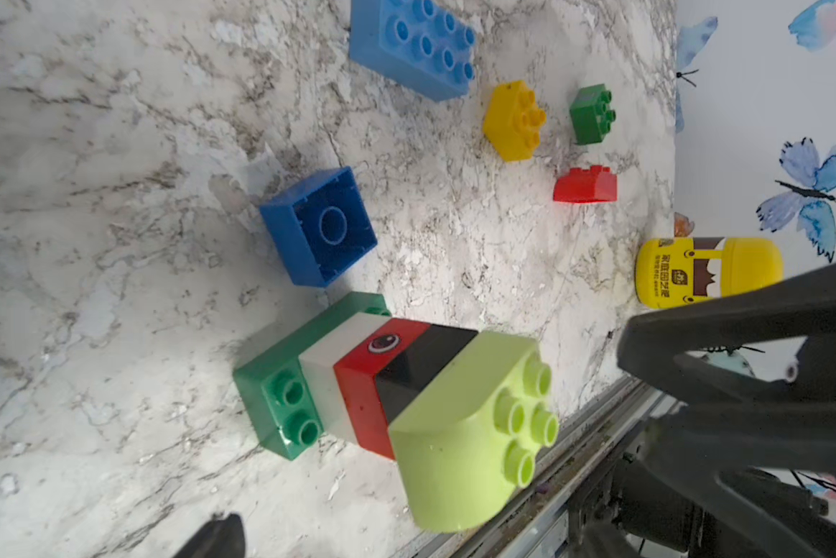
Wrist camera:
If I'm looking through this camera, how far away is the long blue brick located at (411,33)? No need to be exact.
Approximately 21 cm

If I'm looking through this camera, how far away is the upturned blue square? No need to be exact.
Approximately 18 cm

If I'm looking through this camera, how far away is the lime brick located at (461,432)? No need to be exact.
Approximately 12 cm

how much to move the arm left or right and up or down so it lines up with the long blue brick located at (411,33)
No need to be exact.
Right 0 cm, then up 8 cm

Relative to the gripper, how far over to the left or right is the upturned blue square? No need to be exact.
Left 3 cm

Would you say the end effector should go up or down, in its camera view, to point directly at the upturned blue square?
Up

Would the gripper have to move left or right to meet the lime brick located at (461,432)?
Right

